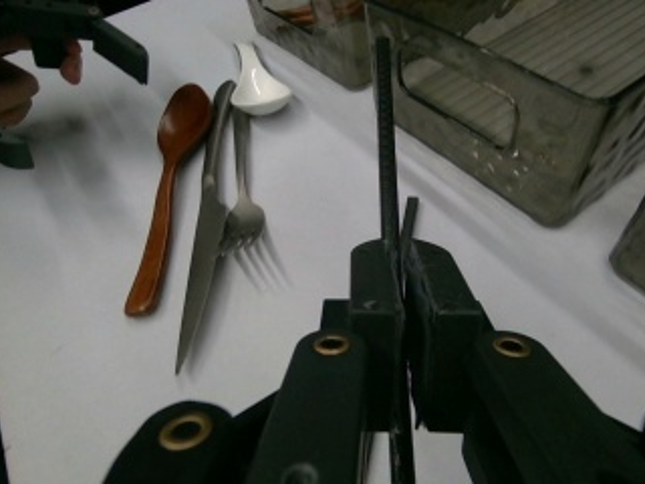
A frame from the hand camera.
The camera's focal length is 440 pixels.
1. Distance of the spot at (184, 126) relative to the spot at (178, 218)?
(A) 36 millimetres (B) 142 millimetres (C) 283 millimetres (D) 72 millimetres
D
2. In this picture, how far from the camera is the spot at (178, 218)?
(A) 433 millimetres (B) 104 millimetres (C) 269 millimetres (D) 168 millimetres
C
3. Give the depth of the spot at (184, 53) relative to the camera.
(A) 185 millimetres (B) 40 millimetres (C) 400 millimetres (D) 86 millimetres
C
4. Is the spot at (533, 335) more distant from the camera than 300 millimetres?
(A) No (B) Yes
A
